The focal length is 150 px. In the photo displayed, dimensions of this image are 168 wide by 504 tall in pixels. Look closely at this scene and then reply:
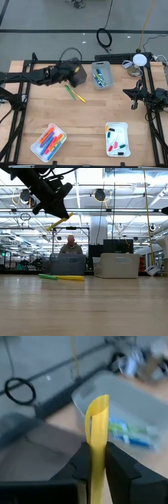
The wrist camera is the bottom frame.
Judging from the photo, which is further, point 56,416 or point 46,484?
point 56,416

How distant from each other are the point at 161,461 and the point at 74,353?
1.866 meters

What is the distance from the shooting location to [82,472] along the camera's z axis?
0.211ft

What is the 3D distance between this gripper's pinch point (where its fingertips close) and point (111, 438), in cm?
20.7

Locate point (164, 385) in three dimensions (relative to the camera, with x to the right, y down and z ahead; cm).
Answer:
(26.9, -11.6, 50.6)

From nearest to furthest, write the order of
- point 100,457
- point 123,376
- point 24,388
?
point 100,457, point 123,376, point 24,388

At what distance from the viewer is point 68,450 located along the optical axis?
333mm

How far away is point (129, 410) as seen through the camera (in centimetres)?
41.0

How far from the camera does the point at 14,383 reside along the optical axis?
1.502 m

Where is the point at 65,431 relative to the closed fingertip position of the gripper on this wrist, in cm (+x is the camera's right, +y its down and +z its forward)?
(-5.1, 0.8, 25.0)

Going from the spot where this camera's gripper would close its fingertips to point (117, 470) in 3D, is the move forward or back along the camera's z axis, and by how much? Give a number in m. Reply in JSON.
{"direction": "back", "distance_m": 0.034}

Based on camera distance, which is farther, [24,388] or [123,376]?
[24,388]

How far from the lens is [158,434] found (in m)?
0.359

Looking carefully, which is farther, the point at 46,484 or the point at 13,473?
the point at 13,473

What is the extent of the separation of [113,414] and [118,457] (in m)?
0.335

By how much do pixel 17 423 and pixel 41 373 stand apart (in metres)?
1.483

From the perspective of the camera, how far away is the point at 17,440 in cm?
33.3

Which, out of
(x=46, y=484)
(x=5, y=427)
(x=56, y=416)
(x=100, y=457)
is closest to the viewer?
(x=46, y=484)

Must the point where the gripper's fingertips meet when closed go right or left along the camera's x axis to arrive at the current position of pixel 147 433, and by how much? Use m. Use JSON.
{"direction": "right", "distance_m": 0.145}

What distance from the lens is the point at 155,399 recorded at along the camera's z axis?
0.346 metres

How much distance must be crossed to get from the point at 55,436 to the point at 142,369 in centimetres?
37.0

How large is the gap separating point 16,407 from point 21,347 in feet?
2.932

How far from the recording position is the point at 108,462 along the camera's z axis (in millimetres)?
91

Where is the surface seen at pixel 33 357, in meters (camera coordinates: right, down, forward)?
(-0.593, -0.729, 1.758)

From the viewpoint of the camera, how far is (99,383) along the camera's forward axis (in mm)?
384

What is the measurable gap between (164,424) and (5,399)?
1380 millimetres

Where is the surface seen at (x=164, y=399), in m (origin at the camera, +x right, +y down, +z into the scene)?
(0.245, -0.064, 0.464)
